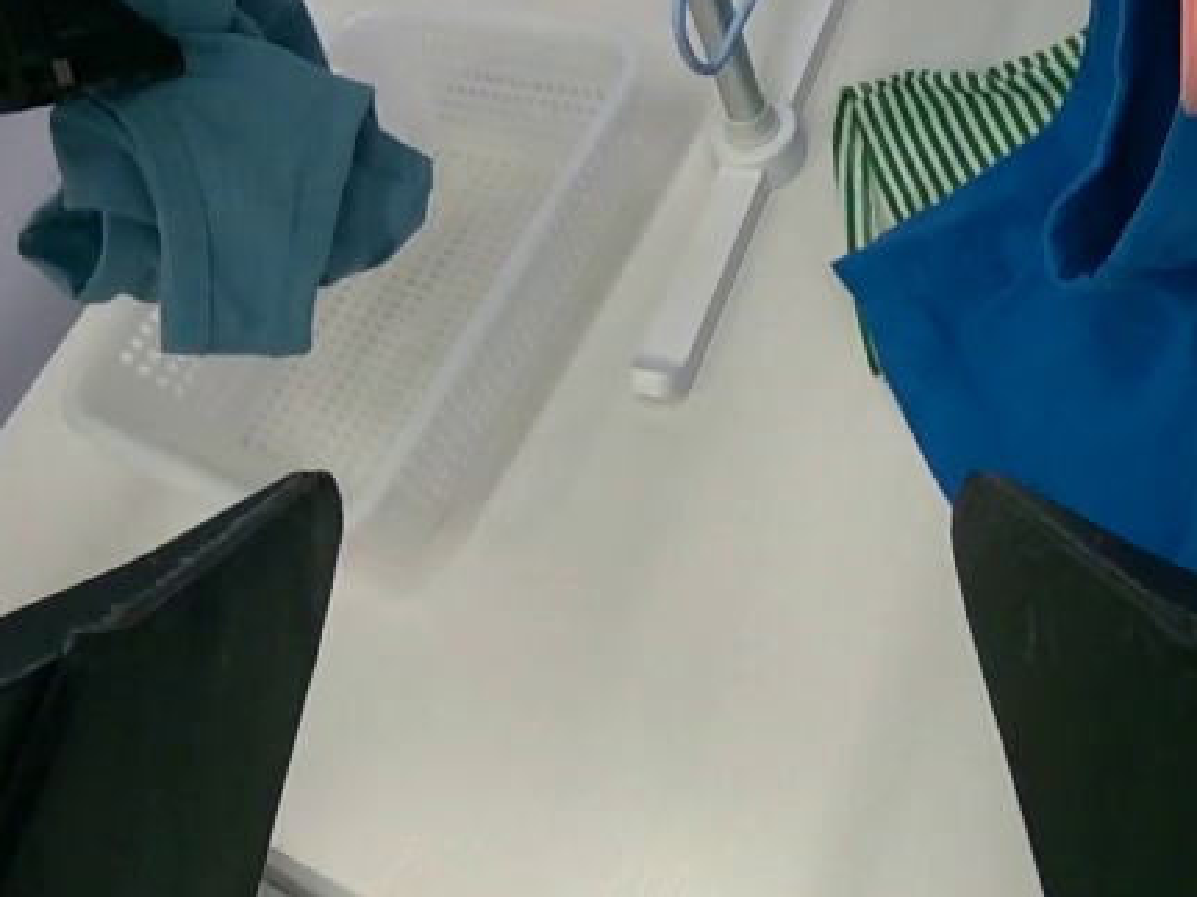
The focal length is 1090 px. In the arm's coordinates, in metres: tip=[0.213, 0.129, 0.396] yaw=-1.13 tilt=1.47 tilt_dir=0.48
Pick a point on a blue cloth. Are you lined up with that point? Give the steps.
Blue cloth: pixel (240, 184)
Where the gripper would land if lowered straight down: (973, 889)
Offset right in the image ≈ -0.252 m
Offset up in the image ≈ 0.270 m
Image right, in the arm's axes = (cos(yaw), sin(yaw)) = (cos(-1.13), sin(-1.13)) = (0.427, -0.904)
Image up, in the arm's axes = (-sin(yaw), cos(yaw)) = (0.904, 0.427)
Move = offset right × image right + offset up × image up = -0.252 × (0.427, -0.904) + 0.270 × (0.904, 0.427) = (0.136, 0.343) m
Target = tip + move = (0.213, 0.129) + (0.136, 0.343) = (0.349, 0.472) m
Distance to move = √(0.136² + 0.343²) = 0.369 m
Lined up (within 0.02 m)? 0.369 ≥ 0.02, so no
